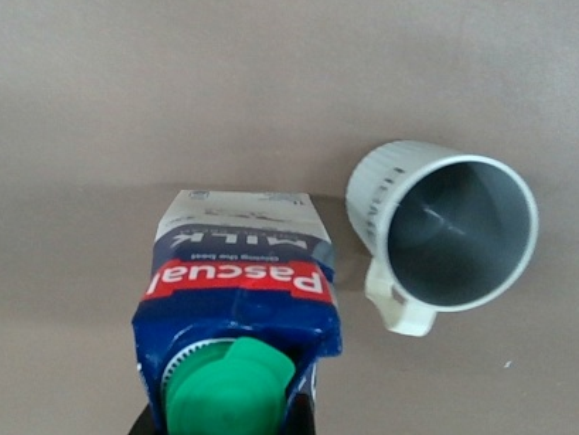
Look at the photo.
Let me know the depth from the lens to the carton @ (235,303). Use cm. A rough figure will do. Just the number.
15
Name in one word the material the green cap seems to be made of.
Plastic
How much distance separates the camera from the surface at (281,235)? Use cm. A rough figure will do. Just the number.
20
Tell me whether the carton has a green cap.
Yes, the carton has a green cap.
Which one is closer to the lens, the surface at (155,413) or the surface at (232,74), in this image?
surface at (155,413)
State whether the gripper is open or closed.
Closed around the carton
